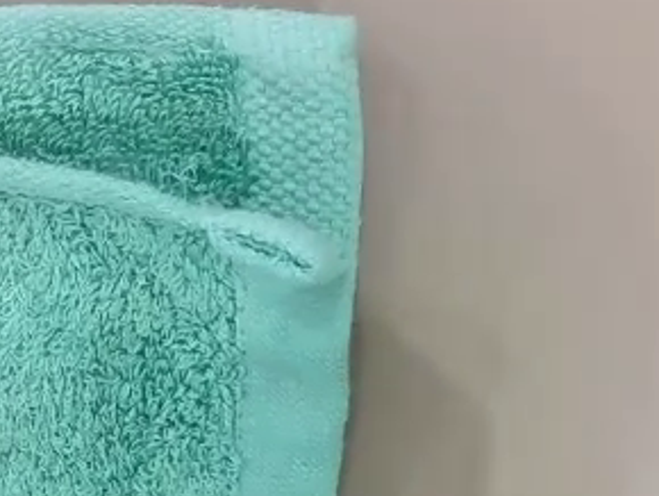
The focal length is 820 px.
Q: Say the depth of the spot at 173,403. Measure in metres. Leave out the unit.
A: 0.131
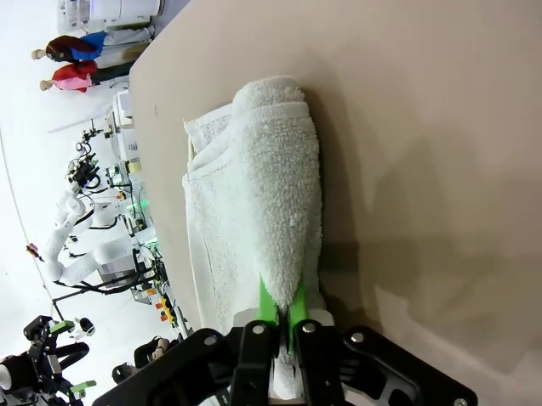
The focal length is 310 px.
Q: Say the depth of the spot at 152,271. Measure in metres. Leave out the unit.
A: 1.994
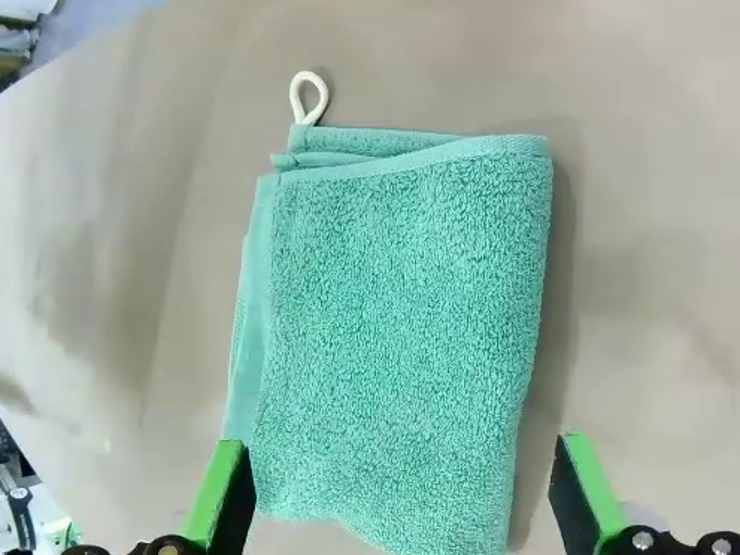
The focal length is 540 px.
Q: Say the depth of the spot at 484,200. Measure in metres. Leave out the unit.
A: 0.201
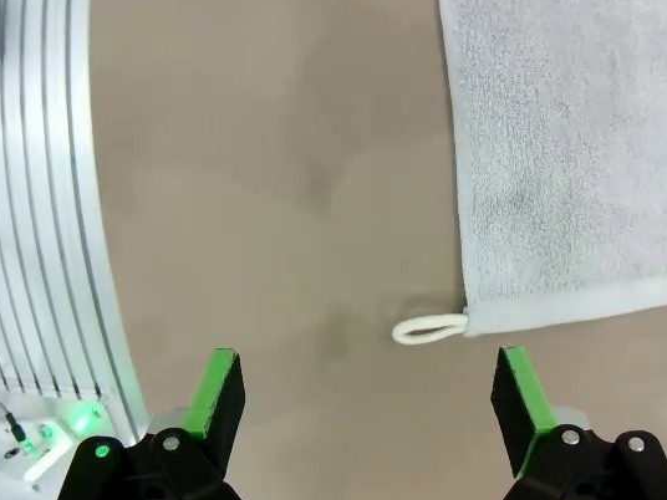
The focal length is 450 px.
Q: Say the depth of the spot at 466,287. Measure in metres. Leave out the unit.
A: 0.216
